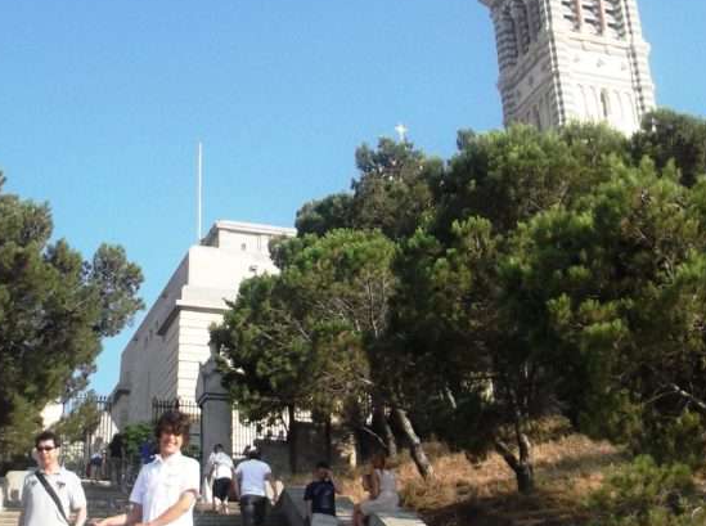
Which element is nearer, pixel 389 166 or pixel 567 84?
pixel 389 166

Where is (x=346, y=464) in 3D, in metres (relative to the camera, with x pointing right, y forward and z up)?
(-0.16, 26.26, -4.87)

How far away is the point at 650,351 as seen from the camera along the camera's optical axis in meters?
9.94

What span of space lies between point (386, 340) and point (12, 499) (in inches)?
372

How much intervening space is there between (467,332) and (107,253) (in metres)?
17.3

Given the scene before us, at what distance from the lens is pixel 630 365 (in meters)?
10.0

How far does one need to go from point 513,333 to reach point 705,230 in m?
3.59

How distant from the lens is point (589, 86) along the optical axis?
197 ft

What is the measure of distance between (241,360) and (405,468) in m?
5.17

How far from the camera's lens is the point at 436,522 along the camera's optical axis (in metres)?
16.0

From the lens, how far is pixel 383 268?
63.5 feet

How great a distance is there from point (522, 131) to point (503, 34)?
45.5 metres

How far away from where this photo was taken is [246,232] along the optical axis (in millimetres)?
52064

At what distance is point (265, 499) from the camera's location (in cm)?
1363

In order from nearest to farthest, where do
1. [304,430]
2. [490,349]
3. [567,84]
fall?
[490,349] < [304,430] < [567,84]

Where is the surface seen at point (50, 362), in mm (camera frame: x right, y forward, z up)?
(-7457, 26492, -2435)

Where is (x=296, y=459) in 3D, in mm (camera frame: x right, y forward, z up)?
(-1359, 25963, -4699)

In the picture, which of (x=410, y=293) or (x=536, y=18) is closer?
(x=410, y=293)

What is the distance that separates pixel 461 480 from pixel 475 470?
126 cm

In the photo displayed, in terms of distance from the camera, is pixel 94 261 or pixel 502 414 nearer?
pixel 502 414

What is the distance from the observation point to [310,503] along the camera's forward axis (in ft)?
43.8

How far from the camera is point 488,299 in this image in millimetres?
15072

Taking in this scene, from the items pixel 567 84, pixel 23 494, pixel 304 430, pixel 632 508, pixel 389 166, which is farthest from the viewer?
pixel 567 84
